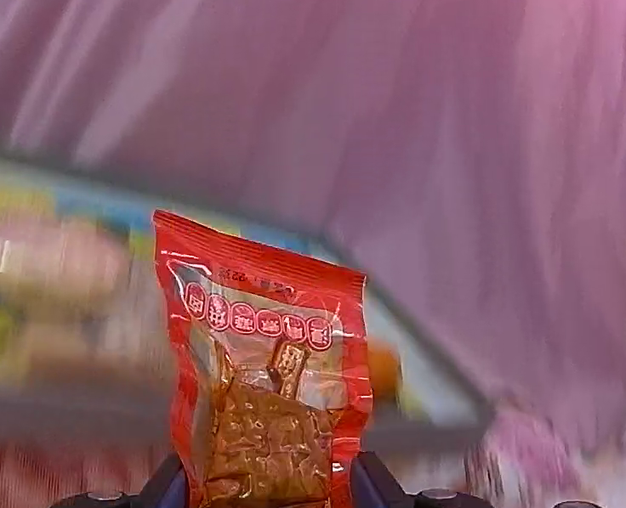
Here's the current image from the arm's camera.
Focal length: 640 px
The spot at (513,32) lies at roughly 663 mm from the camera.
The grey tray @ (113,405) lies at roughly 231 mm from the camera.
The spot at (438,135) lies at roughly 656 mm from the camera.
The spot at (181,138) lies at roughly 483 mm from the camera.
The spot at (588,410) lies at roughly 643 mm from the camera.
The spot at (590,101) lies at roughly 645 mm from the camera.
